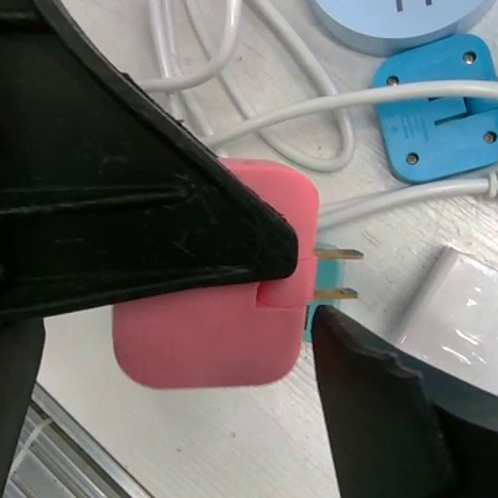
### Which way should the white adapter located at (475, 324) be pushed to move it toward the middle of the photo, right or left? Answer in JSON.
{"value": "left"}

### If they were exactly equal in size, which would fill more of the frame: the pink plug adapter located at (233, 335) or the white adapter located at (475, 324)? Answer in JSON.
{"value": "the pink plug adapter"}

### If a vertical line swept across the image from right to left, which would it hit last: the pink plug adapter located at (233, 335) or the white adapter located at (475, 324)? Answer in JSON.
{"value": "the pink plug adapter"}

